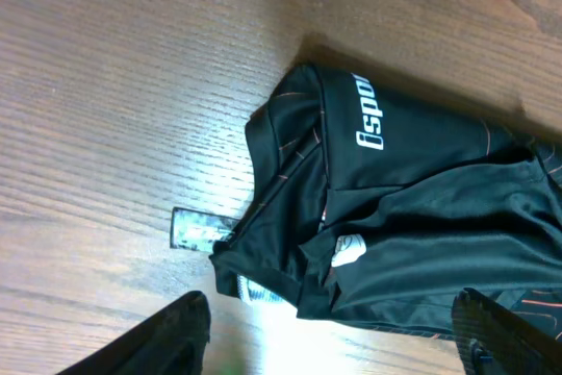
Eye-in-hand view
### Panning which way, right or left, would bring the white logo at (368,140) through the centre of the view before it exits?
right

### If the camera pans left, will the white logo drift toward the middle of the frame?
no

